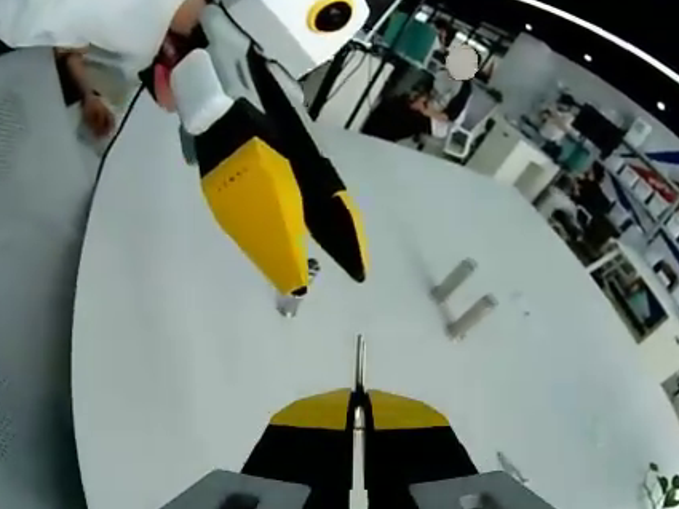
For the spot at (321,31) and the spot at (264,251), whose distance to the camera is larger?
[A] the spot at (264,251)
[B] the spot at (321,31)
[B] the spot at (321,31)

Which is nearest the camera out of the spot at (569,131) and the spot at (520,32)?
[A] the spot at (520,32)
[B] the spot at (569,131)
[B] the spot at (569,131)

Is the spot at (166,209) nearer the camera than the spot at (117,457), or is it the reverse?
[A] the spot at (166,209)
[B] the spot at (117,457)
[B] the spot at (117,457)

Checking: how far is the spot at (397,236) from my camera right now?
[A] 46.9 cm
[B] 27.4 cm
[A] 46.9 cm

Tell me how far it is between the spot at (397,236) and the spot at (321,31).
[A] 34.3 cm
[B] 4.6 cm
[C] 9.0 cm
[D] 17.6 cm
[A] 34.3 cm

